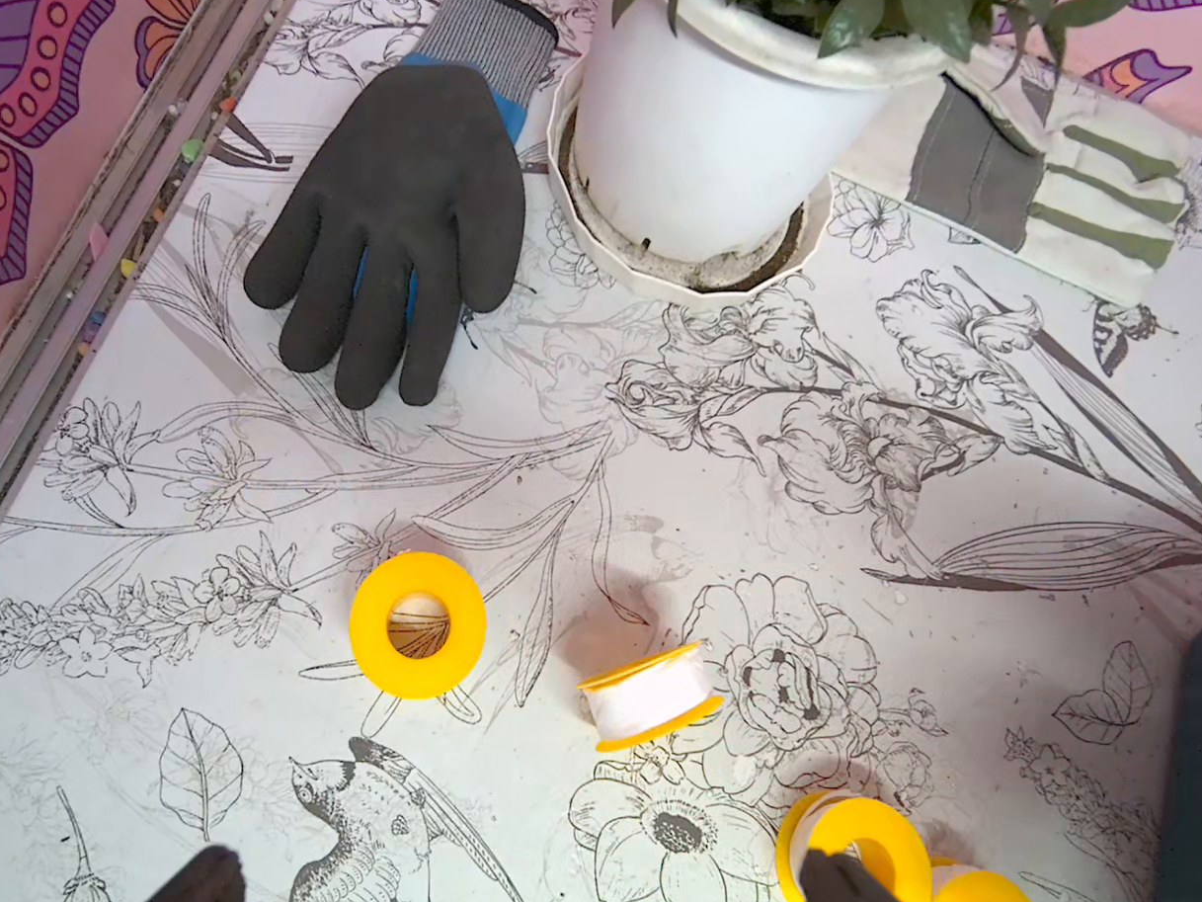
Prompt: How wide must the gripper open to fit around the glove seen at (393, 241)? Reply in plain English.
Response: I'd say 11.1 centimeters.

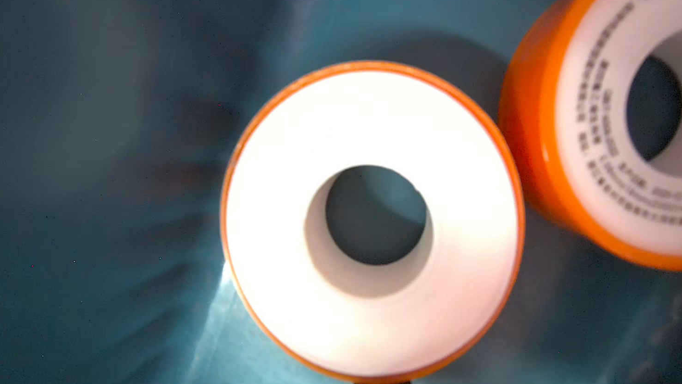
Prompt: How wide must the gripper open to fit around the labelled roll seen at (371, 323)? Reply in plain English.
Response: I'd say 6.9 centimeters.

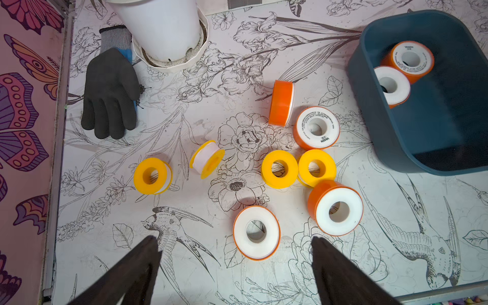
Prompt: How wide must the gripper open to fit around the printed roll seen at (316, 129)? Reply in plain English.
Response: I'd say 7.5 centimeters.

